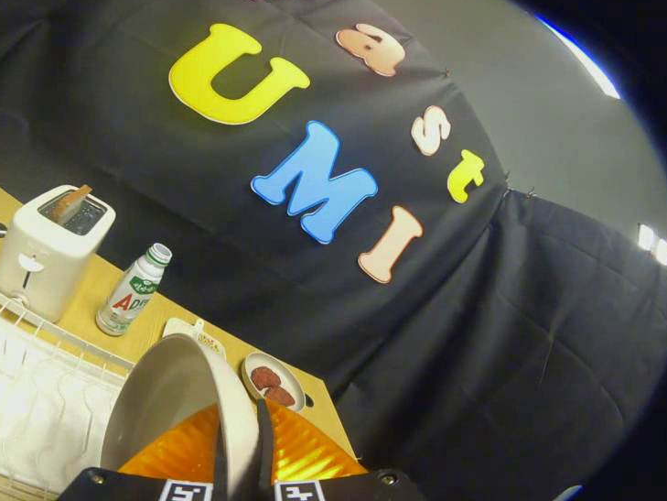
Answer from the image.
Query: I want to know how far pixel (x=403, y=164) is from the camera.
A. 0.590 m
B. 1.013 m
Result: B
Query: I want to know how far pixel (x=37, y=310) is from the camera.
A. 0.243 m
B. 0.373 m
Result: A
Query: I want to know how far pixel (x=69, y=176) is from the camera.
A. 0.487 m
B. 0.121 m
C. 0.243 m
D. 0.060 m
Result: A
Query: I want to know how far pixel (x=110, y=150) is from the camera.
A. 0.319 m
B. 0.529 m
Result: B
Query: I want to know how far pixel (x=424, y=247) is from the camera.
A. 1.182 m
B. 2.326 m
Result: A
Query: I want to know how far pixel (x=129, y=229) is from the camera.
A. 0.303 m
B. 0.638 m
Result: B
